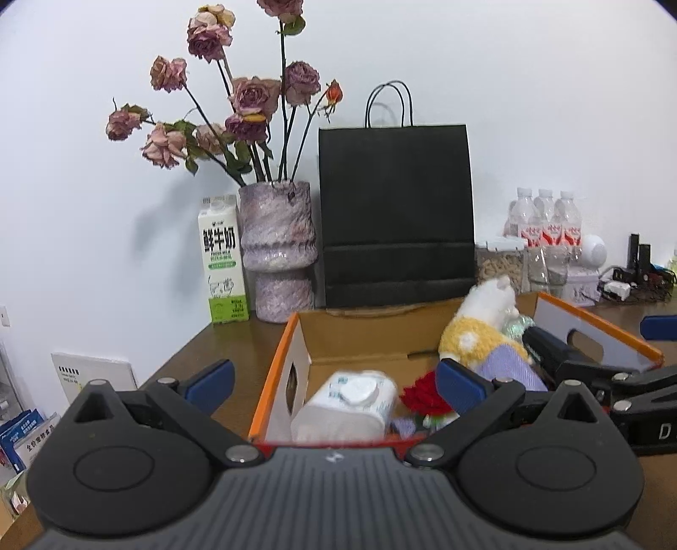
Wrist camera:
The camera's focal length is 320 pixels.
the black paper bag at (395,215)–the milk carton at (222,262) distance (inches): 12
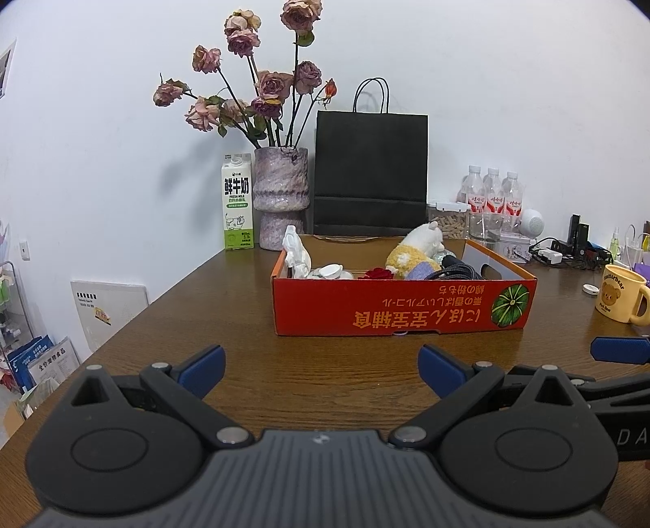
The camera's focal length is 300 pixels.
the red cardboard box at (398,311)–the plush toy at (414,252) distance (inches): 6
